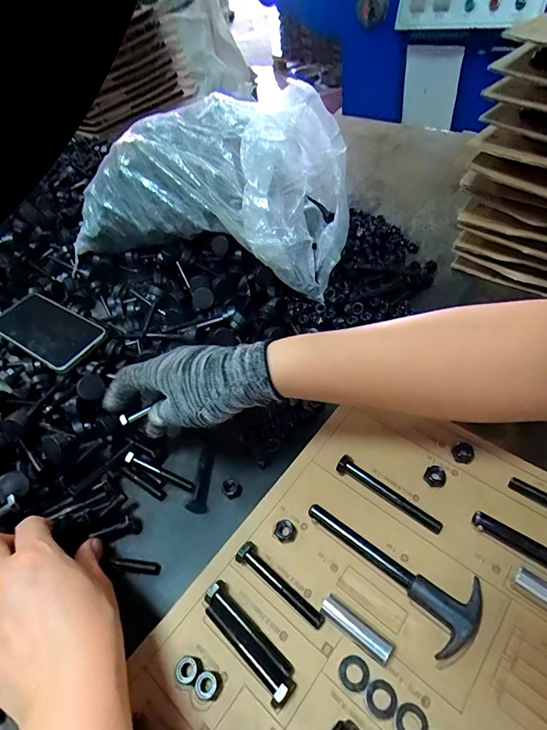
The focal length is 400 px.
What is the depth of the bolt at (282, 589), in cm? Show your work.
Edge pixels: (240, 547), (320, 628)
Actual span ≈ 8.3 cm
Apparent span = √((320 - 240)² + (628 - 547)²) = 114 px
Distance = focal length × actual span / apparent span = 400 × 8.3 / 114 = 29.1 cm
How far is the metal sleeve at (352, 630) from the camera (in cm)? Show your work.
Edge pixels: (322, 602), (390, 658)
Actual span ≈ 6.0 cm
Apparent span = √((390 - 322)² + (658 - 602)²) = 88 px
Distance = focal length × actual span / apparent span = 400 × 6.0 / 88 = 27.3 cm
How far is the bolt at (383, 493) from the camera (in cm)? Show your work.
Edge pixels: (338, 461), (439, 533)
Actual span ≈ 10.1 cm
Apparent span = √((439 - 338)² + (533 - 461)²) = 124 px
Distance = focal length × actual span / apparent span = 400 × 10.1 / 124 = 32.6 cm
